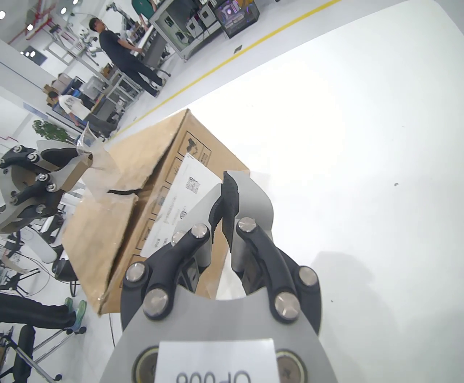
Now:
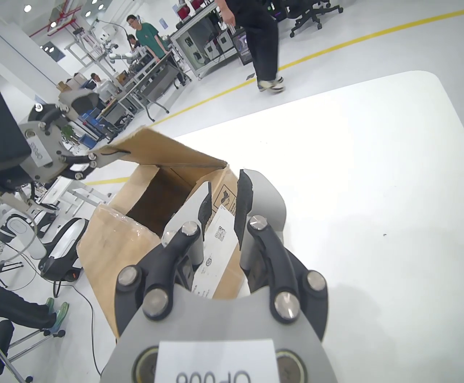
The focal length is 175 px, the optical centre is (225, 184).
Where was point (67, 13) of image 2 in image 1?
[42, 13]
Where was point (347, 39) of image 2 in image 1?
out of view
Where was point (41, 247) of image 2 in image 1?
[51, 251]
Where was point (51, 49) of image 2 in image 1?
[32, 53]
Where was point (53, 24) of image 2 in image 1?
[30, 26]
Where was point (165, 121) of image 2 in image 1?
[156, 110]
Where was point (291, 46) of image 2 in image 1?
[277, 11]
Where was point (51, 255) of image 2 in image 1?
[62, 257]
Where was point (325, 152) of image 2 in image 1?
[319, 100]
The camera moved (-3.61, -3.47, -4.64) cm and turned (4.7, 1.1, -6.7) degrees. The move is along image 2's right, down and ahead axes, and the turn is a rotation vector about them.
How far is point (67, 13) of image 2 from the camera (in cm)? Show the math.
Same point in image 1: (42, 13)
Lens distortion: too large to triangulate
Depth ≈ 464.3 cm
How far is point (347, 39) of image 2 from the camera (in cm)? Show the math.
Same point in image 1: out of view, so can't triangulate
Depth ≈ 164.0 cm
